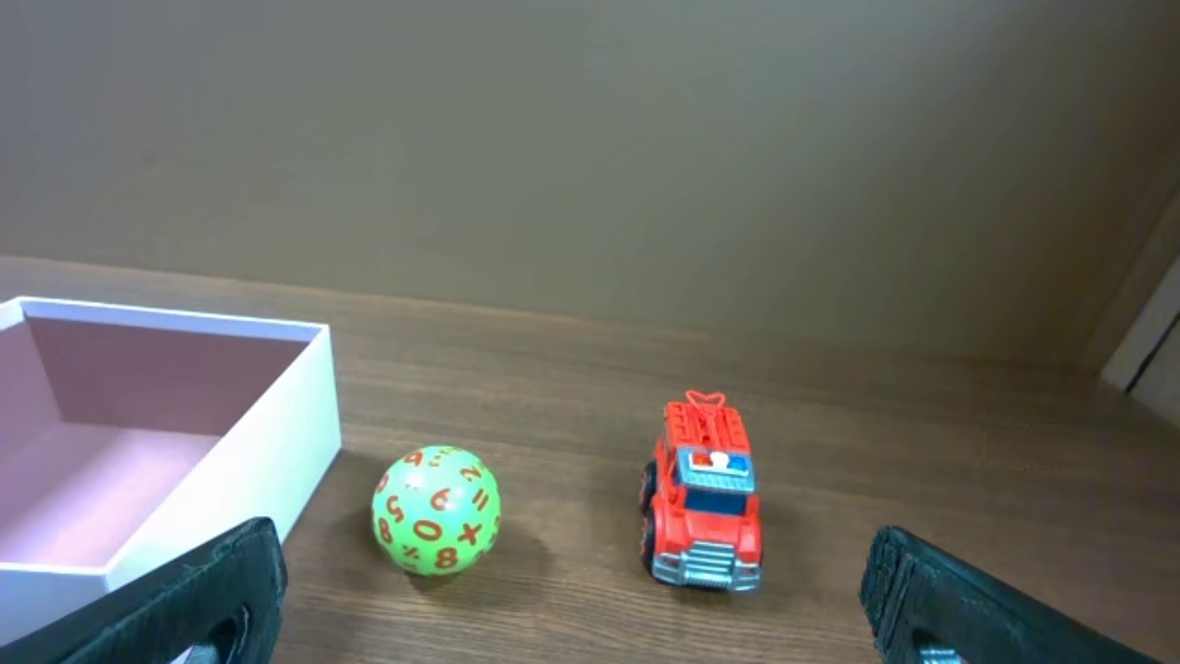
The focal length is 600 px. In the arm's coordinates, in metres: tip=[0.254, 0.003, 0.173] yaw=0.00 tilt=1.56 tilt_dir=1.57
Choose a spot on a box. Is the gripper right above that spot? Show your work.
Box: pixel (170, 417)
Where the gripper would land: below the image
Offset right in the image ~ -0.254 m
Offset up in the image ~ 0.250 m
Image right, in the arm's axes = (cos(yaw), sin(yaw)) = (cos(0.00), sin(0.00)) = (1.000, 0.000)
Image up, in the arm's axes = (-sin(yaw), cos(yaw)) = (0.000, 1.000)
Move = offset right * image right + offset up * image up = -0.254 * (1.000, 0.000) + 0.250 * (0.000, 1.000) = (-0.254, 0.250) m
Target = tip + move = (0.254, 0.003) + (-0.254, 0.250) = (0.000, 0.253) m
Distance to move = sqrt((-0.254)**2 + 0.250**2) = 0.356 m
Lined up (within 0.02 m)? 0.356 >= 0.02, so no
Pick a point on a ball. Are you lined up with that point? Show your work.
Ball: pixel (436, 497)
Where the gripper would land: below the image
Offset right in the image ~ -0.059 m
Offset up in the image ~ 0.150 m
Image right, in the arm's axes = (cos(yaw), sin(yaw)) = (cos(0.00), sin(0.00)) = (1.000, 0.000)
Image up, in the arm's axes = (-sin(yaw), cos(yaw)) = (0.000, 1.000)
Move = offset right * image right + offset up * image up = -0.059 * (1.000, 0.000) + 0.150 * (0.000, 1.000) = (-0.059, 0.150) m
Target = tip + move = (0.254, 0.003) + (-0.059, 0.150) = (0.195, 0.153) m
Distance to move = sqrt((-0.059)**2 + 0.150**2) = 0.161 m
Lined up (within 0.02 m)? 0.161 >= 0.02, so no
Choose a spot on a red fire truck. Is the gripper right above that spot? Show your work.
Red fire truck: pixel (697, 498)
Where the gripper would land: below the image
Offset right in the image ~ 0.070 m
Offset up in the image ~ 0.166 m
Image right, in the arm's axes = (cos(yaw), sin(yaw)) = (cos(0.00), sin(0.00)) = (1.000, 0.000)
Image up, in the arm's axes = (-sin(yaw), cos(yaw)) = (0.000, 1.000)
Move = offset right * image right + offset up * image up = 0.070 * (1.000, 0.000) + 0.166 * (0.000, 1.000) = (0.070, 0.166) m
Target = tip + move = (0.254, 0.003) + (0.070, 0.166) = (0.324, 0.169) m
Distance to move = sqrt(0.070**2 + 0.166**2) = 0.180 m
Lined up (within 0.02 m)? 0.180 >= 0.02, so no
